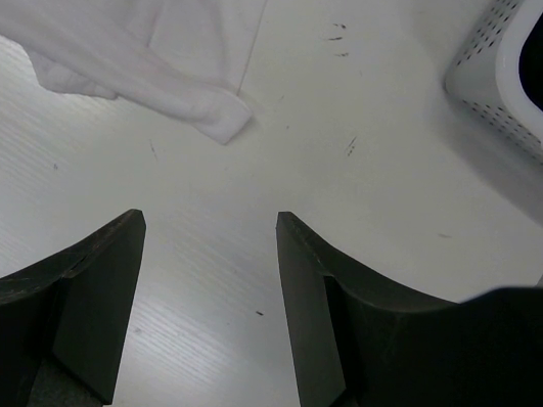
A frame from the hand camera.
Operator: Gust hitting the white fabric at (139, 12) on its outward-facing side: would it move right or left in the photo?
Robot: right
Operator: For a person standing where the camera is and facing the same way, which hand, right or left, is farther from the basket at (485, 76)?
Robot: left
